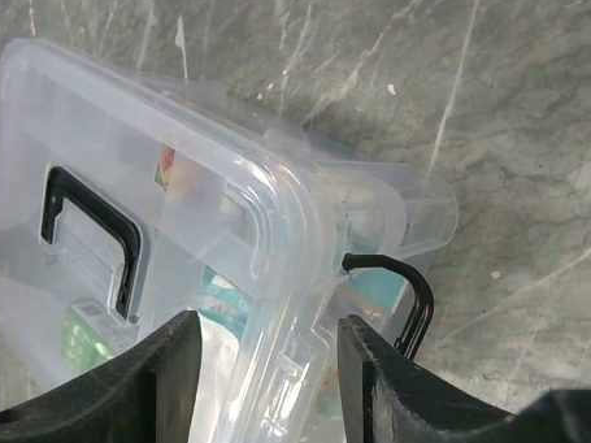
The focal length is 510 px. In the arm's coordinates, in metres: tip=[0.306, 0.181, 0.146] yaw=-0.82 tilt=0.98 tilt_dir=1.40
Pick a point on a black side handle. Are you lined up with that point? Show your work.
Black side handle: at (64, 186)
Going straight down, the gripper lands at: (309, 310)
Offset right in the image: about -0.129 m
Offset up in the image: about 0.037 m
Image right, in the arm's axes = (cos(yaw), sin(yaw)) = (cos(-0.82), sin(-0.82)) = (0.682, -0.731)
Image up, in the arm's axes = (-sin(yaw), cos(yaw)) = (0.731, 0.682)
Move = offset right * image right + offset up * image up = -0.129 * (0.682, -0.731) + 0.037 * (0.731, 0.682) = (-0.061, 0.120) m
Target = tip + move = (0.306, 0.181) + (-0.061, 0.120) = (0.245, 0.301) m
Distance to move = sqrt((-0.061)^2 + 0.120^2) = 0.135 m
Lined up (within 0.02 m)? 0.135 >= 0.02, so no
